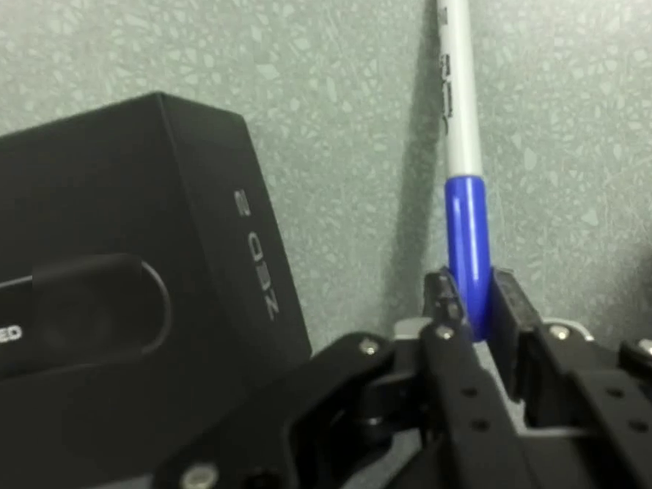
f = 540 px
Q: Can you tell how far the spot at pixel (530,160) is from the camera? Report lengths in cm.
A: 20 centimetres.
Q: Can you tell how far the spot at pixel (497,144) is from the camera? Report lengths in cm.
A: 20 centimetres.
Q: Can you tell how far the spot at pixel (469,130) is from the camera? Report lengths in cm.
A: 16 centimetres.
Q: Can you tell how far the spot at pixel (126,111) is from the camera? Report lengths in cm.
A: 14 centimetres.
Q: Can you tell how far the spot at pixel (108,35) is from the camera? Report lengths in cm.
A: 21 centimetres.
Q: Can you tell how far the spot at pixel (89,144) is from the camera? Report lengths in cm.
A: 14 centimetres.
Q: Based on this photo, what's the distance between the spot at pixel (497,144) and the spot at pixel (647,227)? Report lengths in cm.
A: 7 centimetres.
